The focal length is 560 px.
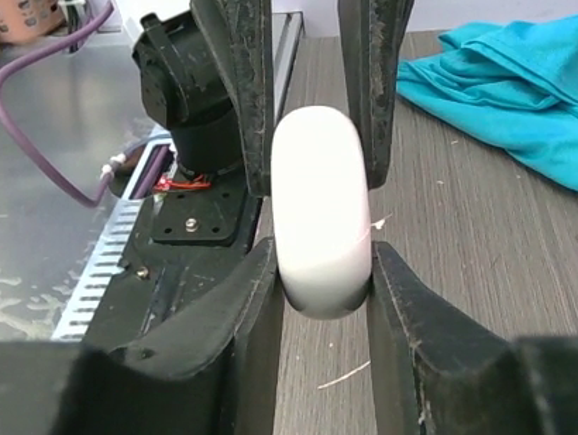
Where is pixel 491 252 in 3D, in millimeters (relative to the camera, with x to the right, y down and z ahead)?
(150, 26, 401)

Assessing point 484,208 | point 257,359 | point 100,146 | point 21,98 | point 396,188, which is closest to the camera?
point 257,359

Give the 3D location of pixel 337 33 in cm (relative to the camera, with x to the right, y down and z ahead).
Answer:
(6.6, -24.9, 73.3)

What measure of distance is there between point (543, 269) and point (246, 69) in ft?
1.073

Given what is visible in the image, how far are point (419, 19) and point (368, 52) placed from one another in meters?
0.621

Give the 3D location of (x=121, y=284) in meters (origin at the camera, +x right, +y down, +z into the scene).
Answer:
(-0.125, 0.050, 0.432)

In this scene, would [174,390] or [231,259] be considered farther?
[231,259]

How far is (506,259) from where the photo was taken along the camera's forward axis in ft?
1.289

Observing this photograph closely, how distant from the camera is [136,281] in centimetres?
43.1

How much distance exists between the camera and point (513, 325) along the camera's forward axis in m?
0.356

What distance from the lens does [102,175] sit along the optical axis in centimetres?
52.5

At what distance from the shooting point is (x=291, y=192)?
11.3 centimetres

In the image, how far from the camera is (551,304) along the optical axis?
36.1 centimetres

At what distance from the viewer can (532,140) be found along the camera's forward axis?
0.439m

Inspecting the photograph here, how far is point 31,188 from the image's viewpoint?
53.7 centimetres

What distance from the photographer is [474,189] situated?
0.447 m

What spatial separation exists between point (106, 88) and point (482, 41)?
42.6 centimetres

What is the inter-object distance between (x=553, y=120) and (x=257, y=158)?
0.398 meters

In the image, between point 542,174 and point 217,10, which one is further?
point 542,174

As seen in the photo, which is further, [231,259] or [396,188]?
[396,188]

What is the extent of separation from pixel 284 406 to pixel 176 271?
0.462 ft

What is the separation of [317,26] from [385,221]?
0.393 metres

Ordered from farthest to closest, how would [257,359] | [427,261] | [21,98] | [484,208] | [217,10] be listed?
1. [21,98]
2. [484,208]
3. [427,261]
4. [217,10]
5. [257,359]
